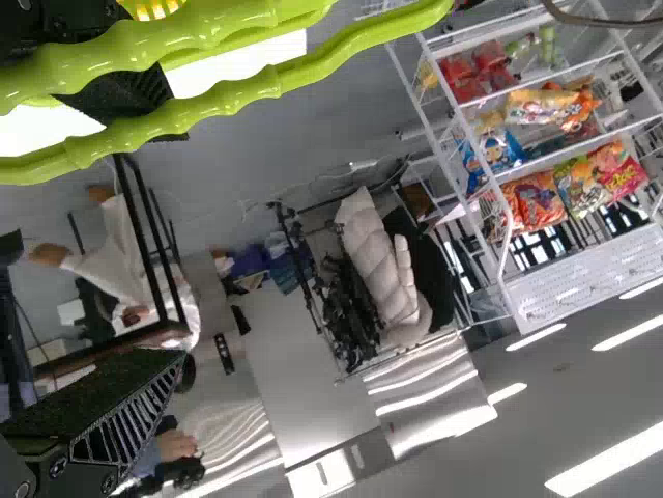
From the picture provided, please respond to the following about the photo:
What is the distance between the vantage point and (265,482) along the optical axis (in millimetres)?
3423

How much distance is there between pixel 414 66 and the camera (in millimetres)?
2243

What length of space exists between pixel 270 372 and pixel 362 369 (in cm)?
163.3

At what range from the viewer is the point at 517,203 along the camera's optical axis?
1518 millimetres

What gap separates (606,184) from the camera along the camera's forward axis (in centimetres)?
156.8

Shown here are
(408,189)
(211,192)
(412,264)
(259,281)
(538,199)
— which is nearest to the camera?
(538,199)

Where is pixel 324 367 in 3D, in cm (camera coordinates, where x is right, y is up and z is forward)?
(-6.6, -136.7, 453.5)

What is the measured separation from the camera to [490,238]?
5.059 feet

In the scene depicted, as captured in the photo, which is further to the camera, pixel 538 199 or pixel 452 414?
pixel 452 414

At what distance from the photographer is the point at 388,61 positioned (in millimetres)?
2229

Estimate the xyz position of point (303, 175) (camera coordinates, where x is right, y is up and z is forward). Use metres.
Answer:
(-0.213, 0.532, 3.140)

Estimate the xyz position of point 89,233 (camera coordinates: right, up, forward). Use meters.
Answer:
(-1.568, 0.072, 2.629)

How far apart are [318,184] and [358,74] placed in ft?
4.059

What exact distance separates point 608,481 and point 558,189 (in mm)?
2191

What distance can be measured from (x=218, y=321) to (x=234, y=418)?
85.9 cm

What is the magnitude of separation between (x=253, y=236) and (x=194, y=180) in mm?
1364

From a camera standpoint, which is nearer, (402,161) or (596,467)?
(596,467)

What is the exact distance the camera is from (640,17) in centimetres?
253.9

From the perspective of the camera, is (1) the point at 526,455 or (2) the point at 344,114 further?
(1) the point at 526,455

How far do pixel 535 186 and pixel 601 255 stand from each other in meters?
0.377

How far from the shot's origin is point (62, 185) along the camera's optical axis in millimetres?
2077

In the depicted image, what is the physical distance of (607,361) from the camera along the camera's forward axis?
4.941 m

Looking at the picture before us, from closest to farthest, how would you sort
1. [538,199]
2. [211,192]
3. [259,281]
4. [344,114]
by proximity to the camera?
[538,199]
[344,114]
[211,192]
[259,281]
